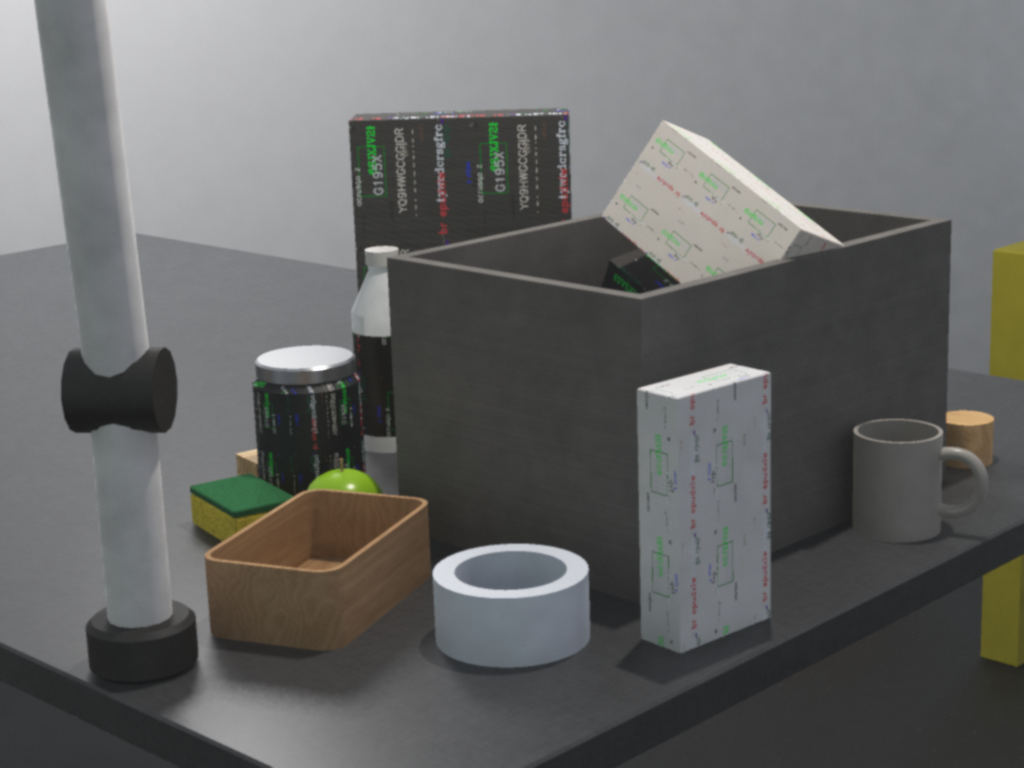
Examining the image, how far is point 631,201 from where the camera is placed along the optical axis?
4.853ft

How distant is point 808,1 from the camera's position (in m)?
4.65

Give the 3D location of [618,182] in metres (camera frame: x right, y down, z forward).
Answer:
(0.250, -0.472, 4.412)

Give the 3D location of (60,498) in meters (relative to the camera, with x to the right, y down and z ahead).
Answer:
(-0.386, 0.098, 1.611)

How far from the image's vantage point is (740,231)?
4.632ft

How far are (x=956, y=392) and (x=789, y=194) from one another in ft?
9.64

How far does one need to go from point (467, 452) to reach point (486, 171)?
392 mm

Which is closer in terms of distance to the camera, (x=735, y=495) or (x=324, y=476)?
(x=735, y=495)

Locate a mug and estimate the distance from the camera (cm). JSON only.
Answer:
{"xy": [906, 480], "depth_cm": 141.9}

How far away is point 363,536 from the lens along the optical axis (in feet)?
4.66

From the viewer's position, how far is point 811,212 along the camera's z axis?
160.9 centimetres

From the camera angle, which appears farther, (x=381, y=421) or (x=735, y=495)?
(x=381, y=421)

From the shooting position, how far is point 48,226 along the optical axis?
3629mm

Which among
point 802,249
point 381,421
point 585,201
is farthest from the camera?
point 585,201

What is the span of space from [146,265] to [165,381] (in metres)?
1.49

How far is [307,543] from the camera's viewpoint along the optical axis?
1.43m

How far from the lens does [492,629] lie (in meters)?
1.22

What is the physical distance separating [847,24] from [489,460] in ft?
11.71
